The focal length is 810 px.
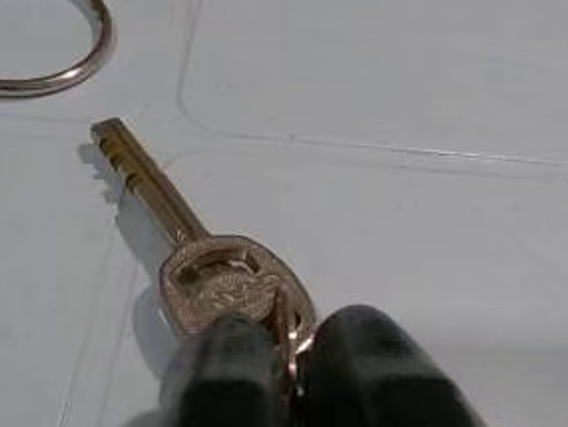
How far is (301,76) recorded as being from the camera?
0.542 feet

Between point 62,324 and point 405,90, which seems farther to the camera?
point 405,90

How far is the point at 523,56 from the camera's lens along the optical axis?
188 millimetres

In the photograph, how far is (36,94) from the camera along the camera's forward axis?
0.473 ft

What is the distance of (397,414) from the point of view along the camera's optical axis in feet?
0.24

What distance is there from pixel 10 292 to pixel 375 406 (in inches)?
2.40

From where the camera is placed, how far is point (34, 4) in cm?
16.1

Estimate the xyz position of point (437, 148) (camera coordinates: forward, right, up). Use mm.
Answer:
(159, 29, 12)

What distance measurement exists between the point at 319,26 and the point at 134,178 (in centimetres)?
6.7

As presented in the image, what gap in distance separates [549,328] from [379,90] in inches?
2.37

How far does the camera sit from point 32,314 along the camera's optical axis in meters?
0.11

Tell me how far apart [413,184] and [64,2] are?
7.8 cm

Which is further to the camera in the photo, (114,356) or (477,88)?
(477,88)

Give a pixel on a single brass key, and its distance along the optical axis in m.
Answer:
(194, 238), 0.122 m

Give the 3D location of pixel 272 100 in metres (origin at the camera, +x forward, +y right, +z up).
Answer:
(0.158, -0.002, 0.021)

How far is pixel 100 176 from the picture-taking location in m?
0.13

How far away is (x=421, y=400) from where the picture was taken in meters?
0.08

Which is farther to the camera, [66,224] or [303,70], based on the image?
[303,70]
